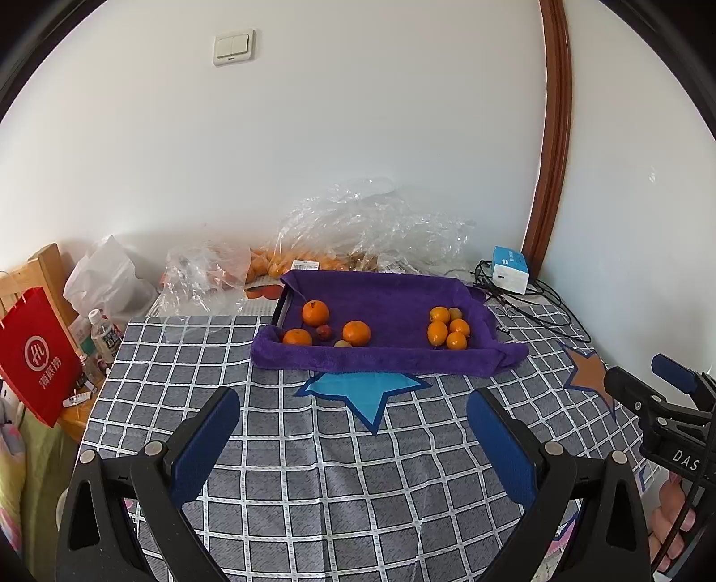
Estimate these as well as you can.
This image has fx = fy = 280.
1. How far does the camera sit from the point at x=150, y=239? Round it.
approximately 54 cm
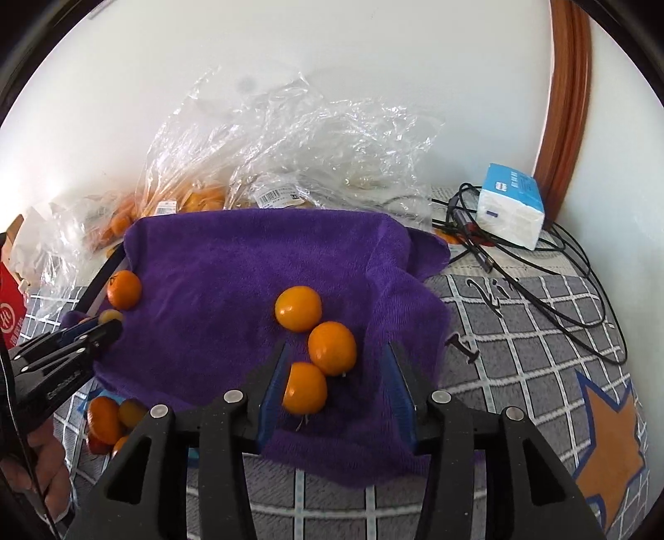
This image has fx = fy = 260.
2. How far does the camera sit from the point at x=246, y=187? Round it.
approximately 28 cm
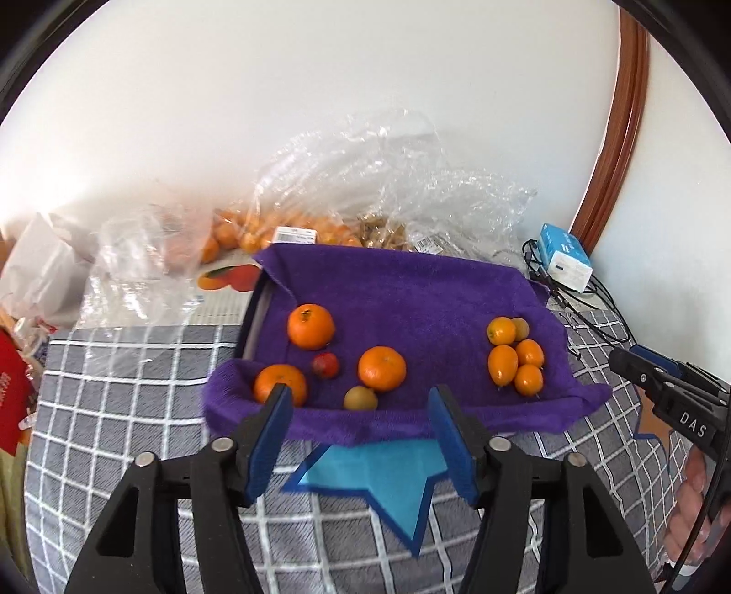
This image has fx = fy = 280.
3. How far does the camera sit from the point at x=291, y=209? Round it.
approximately 35 cm
